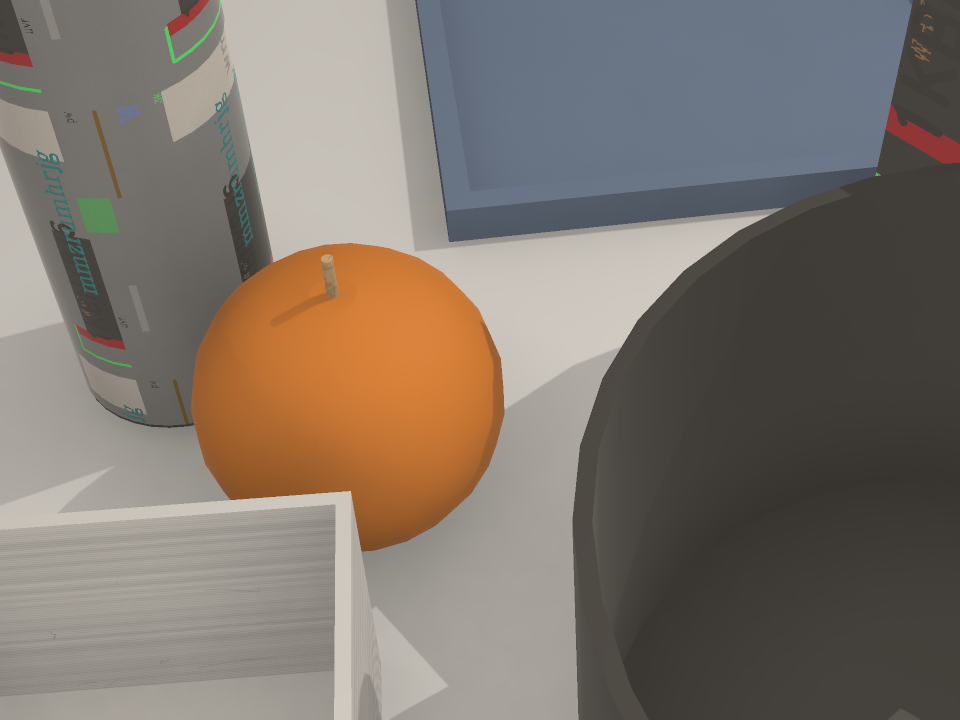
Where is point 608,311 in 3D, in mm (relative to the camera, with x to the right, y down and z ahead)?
(34, -13, 374)

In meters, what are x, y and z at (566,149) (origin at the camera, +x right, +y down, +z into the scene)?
(0.026, -0.063, 0.417)

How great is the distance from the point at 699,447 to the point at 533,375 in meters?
0.084

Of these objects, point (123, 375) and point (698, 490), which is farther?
point (123, 375)

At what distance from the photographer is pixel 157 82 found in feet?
0.912

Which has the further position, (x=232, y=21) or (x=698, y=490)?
(x=232, y=21)

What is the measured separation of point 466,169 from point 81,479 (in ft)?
0.451

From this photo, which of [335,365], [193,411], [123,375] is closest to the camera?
[335,365]

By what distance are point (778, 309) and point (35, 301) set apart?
0.213 meters

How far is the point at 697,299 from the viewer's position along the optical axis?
250 millimetres

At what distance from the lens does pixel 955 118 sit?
31.2 centimetres

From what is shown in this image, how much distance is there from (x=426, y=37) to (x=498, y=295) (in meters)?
0.108

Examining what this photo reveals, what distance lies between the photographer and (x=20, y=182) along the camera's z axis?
300 mm

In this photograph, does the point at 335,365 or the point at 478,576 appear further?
the point at 478,576

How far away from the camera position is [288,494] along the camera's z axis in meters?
0.288

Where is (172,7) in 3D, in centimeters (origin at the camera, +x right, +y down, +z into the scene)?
(-6.0, -6.8, 27.1)

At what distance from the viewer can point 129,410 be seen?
34.5 centimetres

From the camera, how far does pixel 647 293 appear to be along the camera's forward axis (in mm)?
378

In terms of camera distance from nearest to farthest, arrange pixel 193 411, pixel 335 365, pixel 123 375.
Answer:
pixel 335 365 < pixel 193 411 < pixel 123 375

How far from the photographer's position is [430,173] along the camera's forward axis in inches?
16.39

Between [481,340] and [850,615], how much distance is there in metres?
0.099

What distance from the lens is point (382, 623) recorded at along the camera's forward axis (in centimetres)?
31.1

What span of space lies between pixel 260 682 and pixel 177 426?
0.251ft
